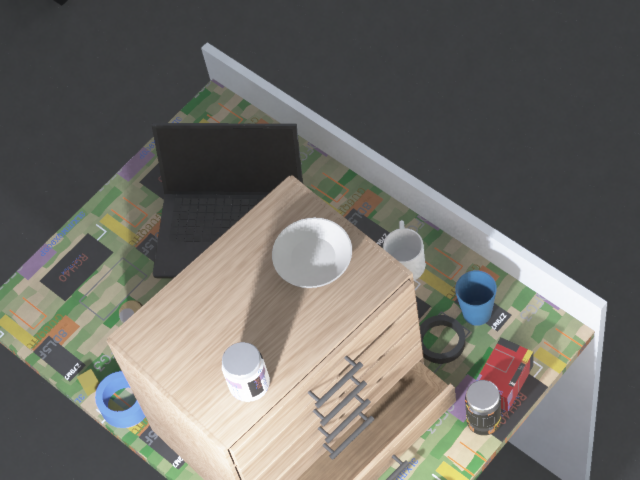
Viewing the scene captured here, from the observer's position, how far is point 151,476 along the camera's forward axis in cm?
414.9

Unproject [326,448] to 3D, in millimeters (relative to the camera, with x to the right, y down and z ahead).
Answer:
(13, 402, 3000)

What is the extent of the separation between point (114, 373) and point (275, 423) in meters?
0.569

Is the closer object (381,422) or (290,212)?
(290,212)

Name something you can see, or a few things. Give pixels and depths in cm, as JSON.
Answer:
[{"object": "mug", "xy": [406, 249], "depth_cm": 334.4}]

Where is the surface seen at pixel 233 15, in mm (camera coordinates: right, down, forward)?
(-273, -707, 4907)

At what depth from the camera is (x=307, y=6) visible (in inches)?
192.59

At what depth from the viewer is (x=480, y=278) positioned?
125.81 inches

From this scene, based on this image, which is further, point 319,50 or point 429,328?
point 319,50

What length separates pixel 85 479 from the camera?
416.6cm

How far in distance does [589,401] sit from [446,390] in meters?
0.551

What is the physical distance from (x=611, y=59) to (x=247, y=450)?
2337 mm

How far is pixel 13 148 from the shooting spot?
4742 mm

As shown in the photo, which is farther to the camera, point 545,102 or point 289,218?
point 545,102

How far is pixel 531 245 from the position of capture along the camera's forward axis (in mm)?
4372

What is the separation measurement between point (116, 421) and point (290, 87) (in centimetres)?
179.6

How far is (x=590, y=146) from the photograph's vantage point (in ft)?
14.812

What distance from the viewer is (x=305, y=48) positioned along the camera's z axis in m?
4.809
